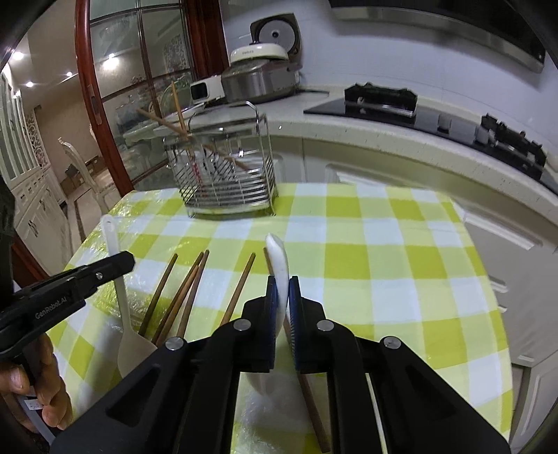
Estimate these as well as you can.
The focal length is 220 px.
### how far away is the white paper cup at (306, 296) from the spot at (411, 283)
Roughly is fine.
white paper cup not visible

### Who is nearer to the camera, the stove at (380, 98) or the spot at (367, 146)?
the spot at (367, 146)

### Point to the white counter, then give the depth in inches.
(401, 129), 14 in

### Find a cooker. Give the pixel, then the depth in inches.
(258, 77), 25 in

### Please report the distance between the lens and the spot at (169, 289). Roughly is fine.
approximately 10 in

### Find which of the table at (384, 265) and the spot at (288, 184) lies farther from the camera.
the spot at (288, 184)

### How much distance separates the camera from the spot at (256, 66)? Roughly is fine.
approximately 24 in

